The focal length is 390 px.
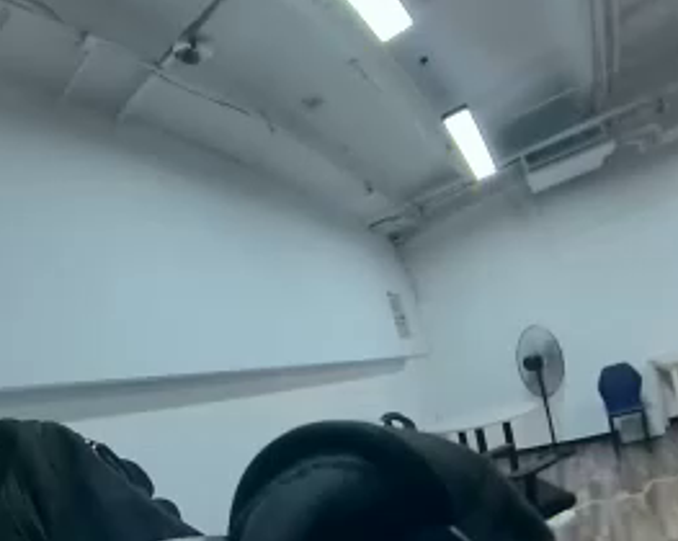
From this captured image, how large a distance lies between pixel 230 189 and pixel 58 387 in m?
1.78

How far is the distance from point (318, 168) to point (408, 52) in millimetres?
1133

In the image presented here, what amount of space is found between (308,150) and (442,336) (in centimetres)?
279.5

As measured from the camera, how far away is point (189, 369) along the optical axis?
1.73 metres

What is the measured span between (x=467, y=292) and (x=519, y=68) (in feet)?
7.88

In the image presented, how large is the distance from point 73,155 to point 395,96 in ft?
7.74

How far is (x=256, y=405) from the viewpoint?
2.20 metres

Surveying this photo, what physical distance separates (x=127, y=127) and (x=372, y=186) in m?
2.30

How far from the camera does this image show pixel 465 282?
15.299 feet

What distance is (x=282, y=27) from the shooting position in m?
2.22

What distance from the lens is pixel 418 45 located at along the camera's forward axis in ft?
9.09

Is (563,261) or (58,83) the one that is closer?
(58,83)

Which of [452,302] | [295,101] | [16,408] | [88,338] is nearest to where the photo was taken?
[16,408]

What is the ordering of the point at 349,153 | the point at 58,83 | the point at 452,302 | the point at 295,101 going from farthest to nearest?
the point at 452,302 > the point at 349,153 > the point at 295,101 > the point at 58,83

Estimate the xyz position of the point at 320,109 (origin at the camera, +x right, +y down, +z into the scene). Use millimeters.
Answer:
(-105, -1229, 2977)

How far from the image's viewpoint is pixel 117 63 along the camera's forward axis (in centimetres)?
175.4

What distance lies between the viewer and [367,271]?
403.0 cm

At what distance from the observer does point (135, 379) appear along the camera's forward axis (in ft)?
4.88

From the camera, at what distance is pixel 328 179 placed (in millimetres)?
3514

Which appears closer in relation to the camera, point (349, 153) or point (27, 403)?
point (27, 403)

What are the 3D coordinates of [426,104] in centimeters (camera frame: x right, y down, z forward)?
(74.0, -136.2, 324.6)

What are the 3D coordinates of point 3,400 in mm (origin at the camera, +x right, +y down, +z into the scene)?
(-1247, 450, 1052)

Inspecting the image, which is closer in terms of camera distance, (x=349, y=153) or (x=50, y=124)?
(x=50, y=124)
